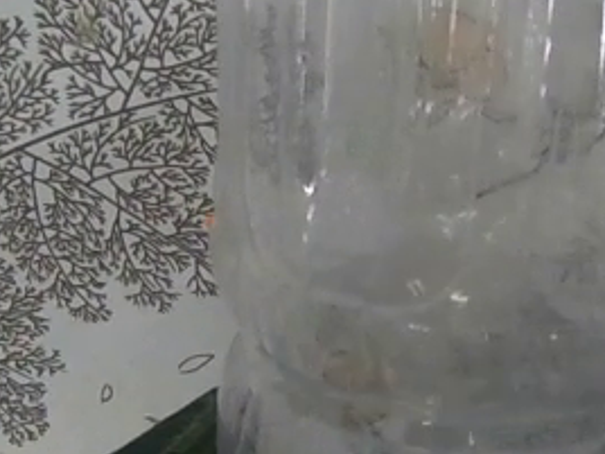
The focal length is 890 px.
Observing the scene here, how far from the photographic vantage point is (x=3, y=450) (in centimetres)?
18.3

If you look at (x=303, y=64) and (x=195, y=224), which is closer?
(x=303, y=64)

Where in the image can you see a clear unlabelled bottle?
(468, 204)

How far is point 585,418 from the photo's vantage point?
12.8cm

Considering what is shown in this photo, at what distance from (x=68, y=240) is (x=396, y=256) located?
64 millimetres

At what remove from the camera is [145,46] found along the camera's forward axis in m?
0.151

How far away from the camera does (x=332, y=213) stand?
0.436 ft

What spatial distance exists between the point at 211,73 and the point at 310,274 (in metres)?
0.038

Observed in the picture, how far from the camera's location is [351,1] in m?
0.128

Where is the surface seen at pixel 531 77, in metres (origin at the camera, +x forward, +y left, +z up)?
(0.124, -0.032, 0.021)

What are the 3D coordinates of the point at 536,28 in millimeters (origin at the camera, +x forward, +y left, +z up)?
(122, -33, 28)

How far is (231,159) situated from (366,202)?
1.15 inches

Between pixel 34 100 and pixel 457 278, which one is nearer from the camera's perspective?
pixel 457 278

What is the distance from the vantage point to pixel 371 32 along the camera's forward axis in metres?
0.128

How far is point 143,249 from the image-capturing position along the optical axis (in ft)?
0.532

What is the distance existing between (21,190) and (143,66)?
1.28 inches

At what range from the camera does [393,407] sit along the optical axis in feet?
0.426
